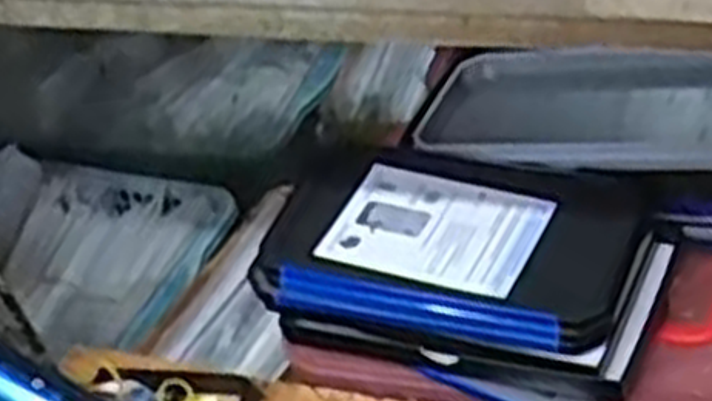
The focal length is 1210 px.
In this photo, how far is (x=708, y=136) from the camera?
562 millimetres

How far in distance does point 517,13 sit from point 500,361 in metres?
0.215

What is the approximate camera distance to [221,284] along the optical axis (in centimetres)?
73.3

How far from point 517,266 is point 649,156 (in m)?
0.083

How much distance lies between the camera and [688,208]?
57.0 cm

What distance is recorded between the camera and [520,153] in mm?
589

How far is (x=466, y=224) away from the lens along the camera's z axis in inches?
22.45

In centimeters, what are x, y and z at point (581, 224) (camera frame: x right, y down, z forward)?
(10.6, 1.1, 56.1)

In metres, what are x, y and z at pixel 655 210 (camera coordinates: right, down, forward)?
(0.147, 0.005, 0.581)

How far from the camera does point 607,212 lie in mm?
563

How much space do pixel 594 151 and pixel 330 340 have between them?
0.508 ft

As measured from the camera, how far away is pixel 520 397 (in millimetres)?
545

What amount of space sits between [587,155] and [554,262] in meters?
0.058

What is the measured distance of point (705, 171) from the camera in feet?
1.804

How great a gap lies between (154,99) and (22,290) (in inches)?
6.23

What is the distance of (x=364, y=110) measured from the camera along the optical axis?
79.9 centimetres

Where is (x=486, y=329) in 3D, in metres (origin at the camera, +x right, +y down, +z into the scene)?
(0.058, 0.057, 0.533)

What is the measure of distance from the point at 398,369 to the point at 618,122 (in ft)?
0.530
